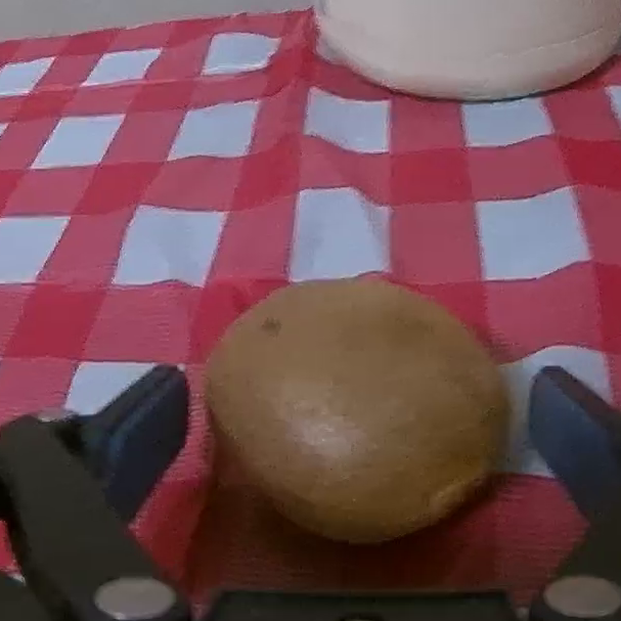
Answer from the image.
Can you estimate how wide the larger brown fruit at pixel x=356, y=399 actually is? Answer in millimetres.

48 mm

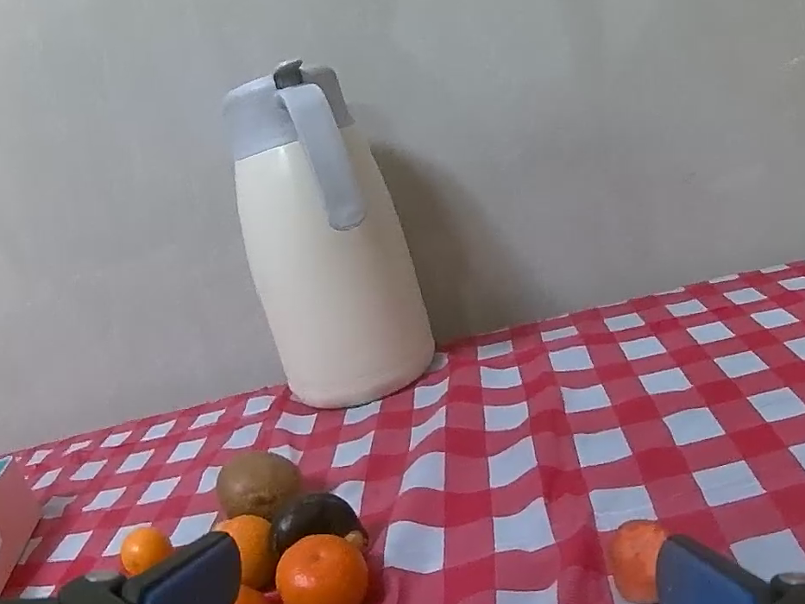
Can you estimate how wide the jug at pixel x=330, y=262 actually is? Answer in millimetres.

117 mm

